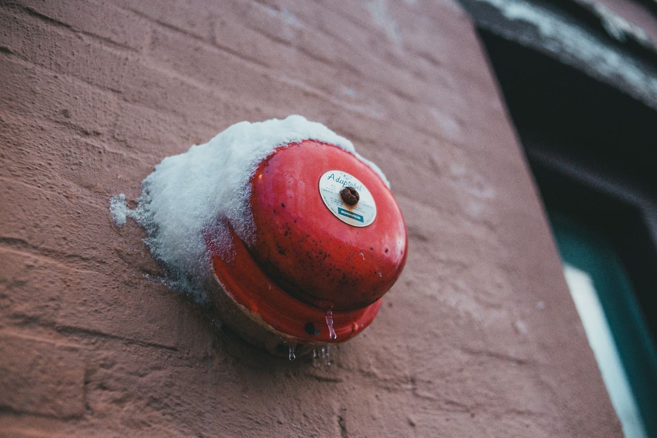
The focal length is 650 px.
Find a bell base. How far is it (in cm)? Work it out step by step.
Location: (275, 306)
Opposite edges: (211, 275), (351, 337)
Span in pixels = √((351 − 211)² + (337 − 275)²) = 153 px
Actual span ≈ 12.8 cm
Distance from the camera = focal length × actual span ÷ span in pixels = 650 × 12.8 ÷ 153 = 54.4 cm
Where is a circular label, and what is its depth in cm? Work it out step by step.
Location: (342, 207)
Opposite edges: (322, 175), (371, 222)
Span in pixels = √((371 − 322)² + (222 − 175)²) = 68 px
Actual span ≈ 5.9 cm
Distance from the camera = focal length × actual span ÷ span in pixels = 650 × 5.9 ÷ 68 = 56.4 cm
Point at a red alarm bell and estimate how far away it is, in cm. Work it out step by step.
Location: (310, 250)
Opposite edges: (263, 345), (356, 157)
Span in pixels = √((356 − 263)² + (345 − 157)²) = 210 px
Actual span ≈ 17.4 cm
Distance from the camera = focal length × actual span ÷ span in pixels = 650 × 17.4 ÷ 210 = 53.9 cm
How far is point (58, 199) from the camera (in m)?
0.562
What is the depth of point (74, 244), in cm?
55.2
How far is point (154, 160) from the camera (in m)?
0.639
